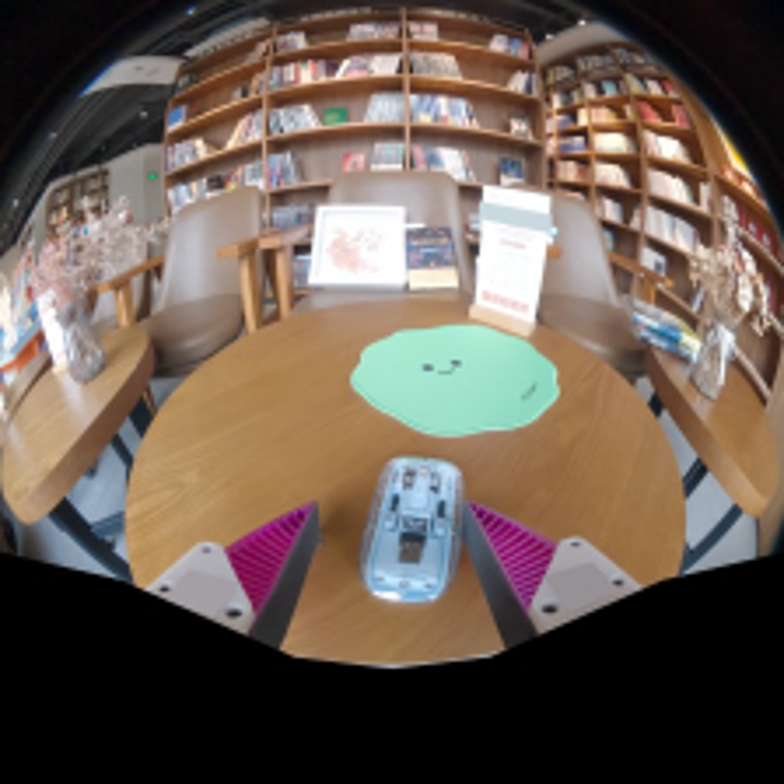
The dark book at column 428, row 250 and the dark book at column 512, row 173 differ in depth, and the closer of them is the dark book at column 428, row 250.
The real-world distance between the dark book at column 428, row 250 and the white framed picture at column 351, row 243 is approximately 24.5cm.
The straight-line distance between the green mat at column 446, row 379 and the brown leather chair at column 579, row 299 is 92.1cm.
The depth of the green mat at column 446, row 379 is 33.7cm.
